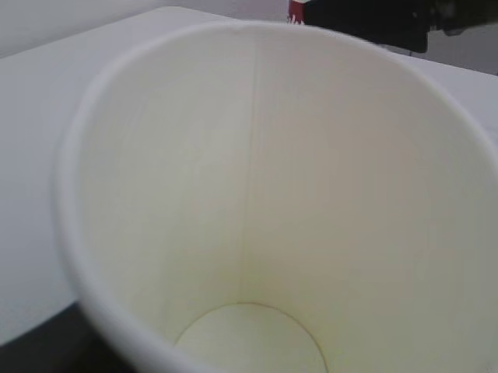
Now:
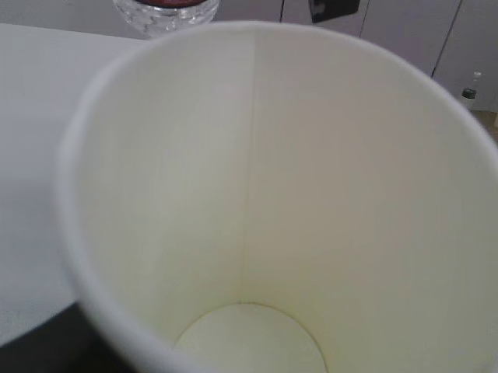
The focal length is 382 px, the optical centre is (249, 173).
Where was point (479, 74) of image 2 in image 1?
out of view
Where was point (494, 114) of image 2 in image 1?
out of view
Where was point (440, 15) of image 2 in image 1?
out of view
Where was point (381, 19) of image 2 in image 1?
out of view
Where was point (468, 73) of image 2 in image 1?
out of view
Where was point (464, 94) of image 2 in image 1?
out of view
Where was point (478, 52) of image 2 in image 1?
out of view
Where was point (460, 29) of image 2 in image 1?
out of view
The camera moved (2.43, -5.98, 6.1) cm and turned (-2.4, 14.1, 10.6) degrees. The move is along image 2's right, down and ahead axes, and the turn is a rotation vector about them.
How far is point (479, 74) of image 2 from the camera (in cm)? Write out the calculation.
In image 1: out of view, so can't triangulate
Depth: about 117.5 cm
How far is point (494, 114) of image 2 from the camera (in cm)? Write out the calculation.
In image 1: out of view, so can't triangulate
Depth: about 124.5 cm
